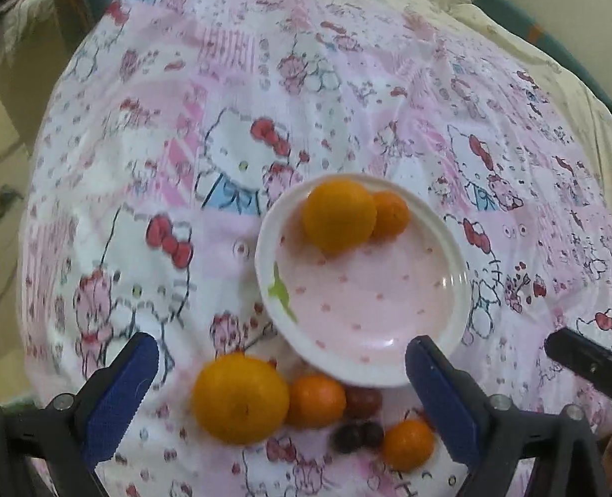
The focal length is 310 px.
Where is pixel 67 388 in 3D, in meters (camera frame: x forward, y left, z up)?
(0.156, 0.170, -0.103)

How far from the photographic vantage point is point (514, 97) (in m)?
0.543

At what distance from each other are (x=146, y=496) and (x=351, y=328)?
20.7cm

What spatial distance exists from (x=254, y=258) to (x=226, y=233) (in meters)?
0.038

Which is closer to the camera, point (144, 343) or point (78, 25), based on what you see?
point (144, 343)

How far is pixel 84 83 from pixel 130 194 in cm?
19.3

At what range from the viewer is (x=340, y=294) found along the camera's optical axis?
0.260 metres

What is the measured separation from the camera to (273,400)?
0.168 m

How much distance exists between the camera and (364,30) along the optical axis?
1.571 ft

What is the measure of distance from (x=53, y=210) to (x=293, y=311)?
0.845 feet

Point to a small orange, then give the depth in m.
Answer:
(392, 212), 0.273 m

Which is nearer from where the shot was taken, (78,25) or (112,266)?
(112,266)

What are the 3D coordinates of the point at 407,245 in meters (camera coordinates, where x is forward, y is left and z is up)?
(0.296, -0.101, 0.003)

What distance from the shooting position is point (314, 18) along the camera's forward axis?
1.522 feet

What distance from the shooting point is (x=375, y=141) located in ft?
1.126

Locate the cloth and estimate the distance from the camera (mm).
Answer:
(228, 80), 325 mm

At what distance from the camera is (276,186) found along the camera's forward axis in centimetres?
28.4

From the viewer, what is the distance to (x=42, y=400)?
6.07 inches

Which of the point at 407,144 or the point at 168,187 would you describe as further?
the point at 407,144

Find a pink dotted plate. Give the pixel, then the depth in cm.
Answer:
(372, 303), 26.3 cm
